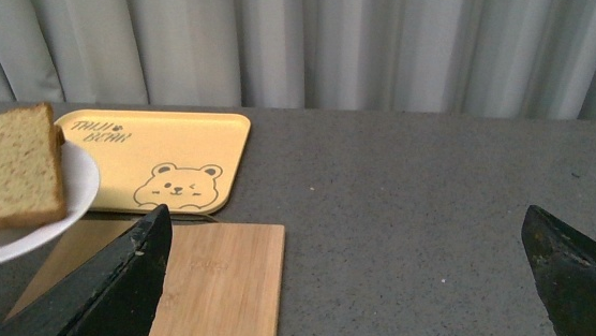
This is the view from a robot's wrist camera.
Question: Distance the end effector must still advance to draw level with the bread at x=10, y=160, in cm?
Answer: 22.6

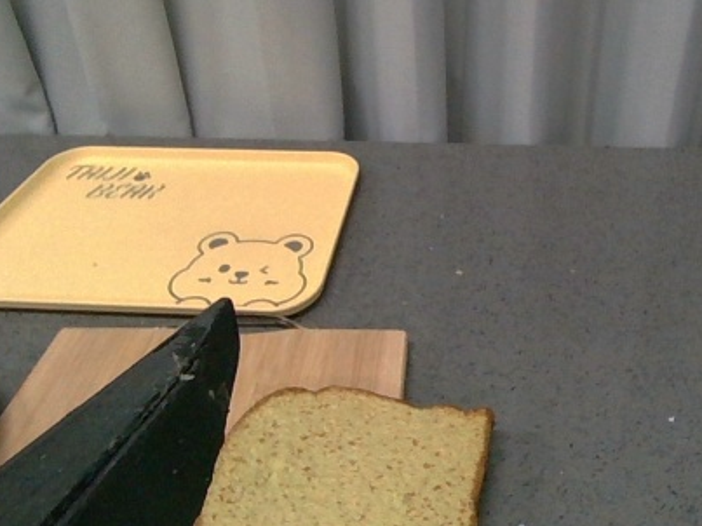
Question: Distance the end effector must still advance to draw level with the bread at x=352, y=479, in cm?
Answer: 15.9

